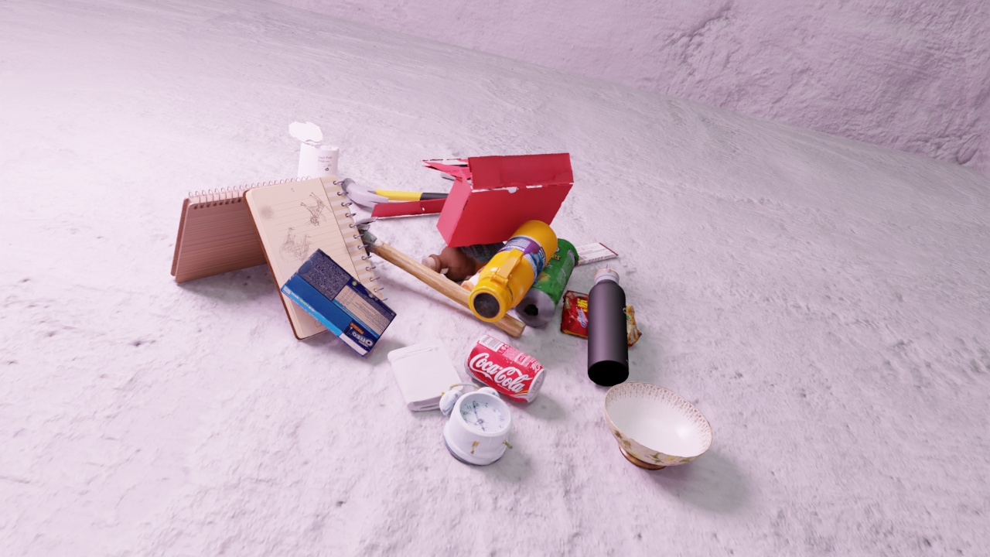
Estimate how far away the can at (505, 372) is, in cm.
99.6
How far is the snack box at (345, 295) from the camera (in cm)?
100.5
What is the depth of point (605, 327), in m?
1.10
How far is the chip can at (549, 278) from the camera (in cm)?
124.2
